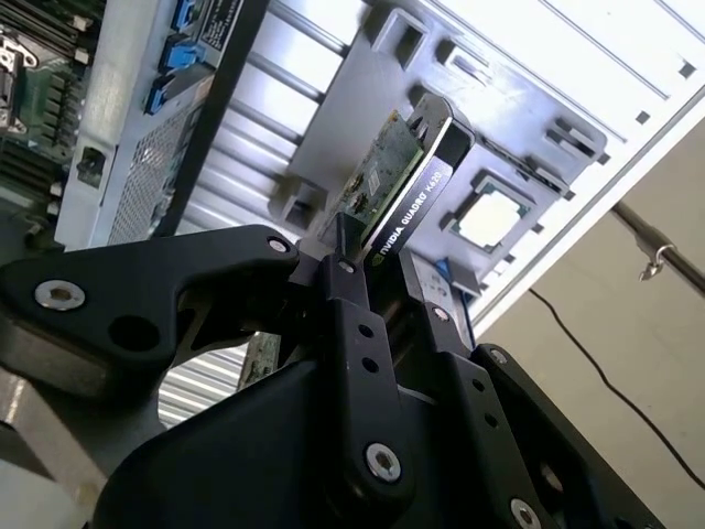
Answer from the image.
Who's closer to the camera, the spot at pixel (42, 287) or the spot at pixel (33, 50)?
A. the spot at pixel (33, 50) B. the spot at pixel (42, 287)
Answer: B
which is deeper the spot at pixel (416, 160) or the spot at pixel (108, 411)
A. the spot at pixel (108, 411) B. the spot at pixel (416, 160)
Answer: B
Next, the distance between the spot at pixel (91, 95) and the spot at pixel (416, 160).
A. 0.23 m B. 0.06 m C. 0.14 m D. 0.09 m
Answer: C
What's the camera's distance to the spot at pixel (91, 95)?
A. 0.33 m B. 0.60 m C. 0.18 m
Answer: C
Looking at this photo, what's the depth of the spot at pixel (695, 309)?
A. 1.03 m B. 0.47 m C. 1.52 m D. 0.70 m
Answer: C
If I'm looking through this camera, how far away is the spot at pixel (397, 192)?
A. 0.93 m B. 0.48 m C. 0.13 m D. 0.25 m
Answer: C
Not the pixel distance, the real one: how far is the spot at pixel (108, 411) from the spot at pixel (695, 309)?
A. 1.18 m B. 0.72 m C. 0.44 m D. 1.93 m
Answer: D
